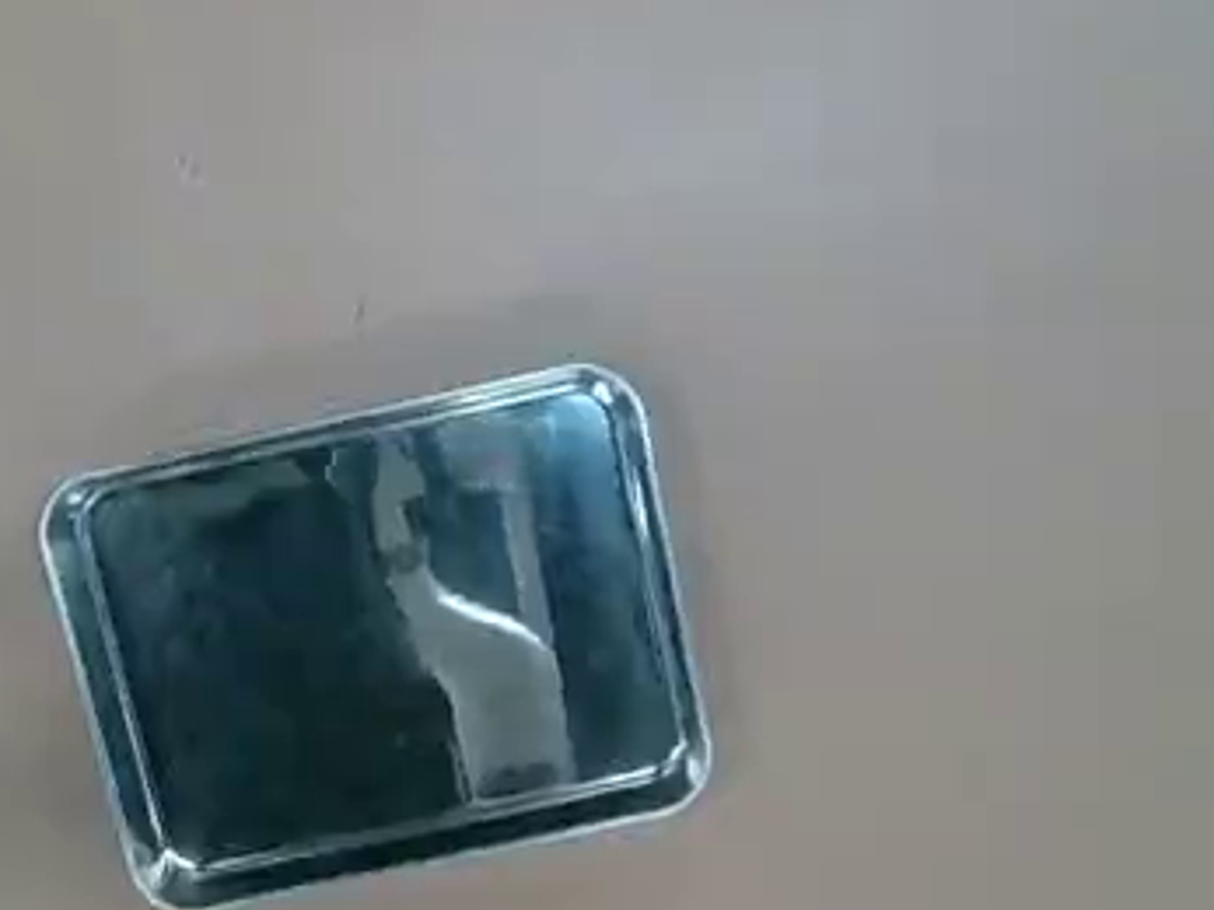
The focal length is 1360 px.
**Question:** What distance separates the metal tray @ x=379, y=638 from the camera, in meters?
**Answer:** About 0.599 m.

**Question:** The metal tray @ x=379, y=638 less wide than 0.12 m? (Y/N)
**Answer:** N.

